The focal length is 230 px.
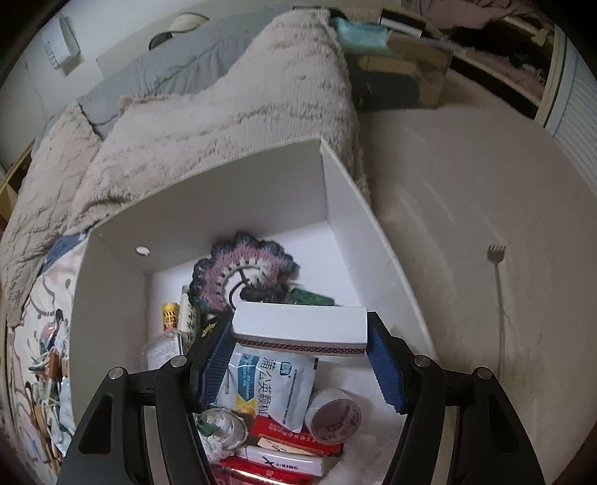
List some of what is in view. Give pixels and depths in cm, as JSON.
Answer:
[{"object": "tape roll", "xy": [334, 416], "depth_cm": 12.8}, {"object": "sachet", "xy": [276, 388], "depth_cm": 13.7}, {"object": "white box", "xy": [209, 209], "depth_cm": 19.2}, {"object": "white matchbox", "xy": [299, 323], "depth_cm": 10.1}]

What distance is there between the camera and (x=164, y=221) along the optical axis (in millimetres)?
188

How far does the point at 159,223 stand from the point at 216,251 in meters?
0.06

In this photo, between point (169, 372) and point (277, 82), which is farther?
point (277, 82)

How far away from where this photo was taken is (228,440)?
0.12 m

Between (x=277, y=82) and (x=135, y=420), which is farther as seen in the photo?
(x=277, y=82)

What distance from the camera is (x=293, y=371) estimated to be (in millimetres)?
139

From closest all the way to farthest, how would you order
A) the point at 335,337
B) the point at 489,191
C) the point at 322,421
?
1. the point at 335,337
2. the point at 322,421
3. the point at 489,191

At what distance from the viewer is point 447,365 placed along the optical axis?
0.15 metres

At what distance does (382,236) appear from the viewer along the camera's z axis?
109 millimetres

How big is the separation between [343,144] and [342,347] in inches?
6.40

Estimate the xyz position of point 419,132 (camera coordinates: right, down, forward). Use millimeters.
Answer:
(200, -206, 307)

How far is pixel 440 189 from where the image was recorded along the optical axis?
243mm

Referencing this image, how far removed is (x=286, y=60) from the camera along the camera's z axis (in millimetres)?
209

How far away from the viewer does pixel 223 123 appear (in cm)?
22.8

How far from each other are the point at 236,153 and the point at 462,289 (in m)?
0.26

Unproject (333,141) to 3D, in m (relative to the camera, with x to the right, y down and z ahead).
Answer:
(0.030, -0.098, 0.179)

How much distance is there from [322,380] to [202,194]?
6.97 inches
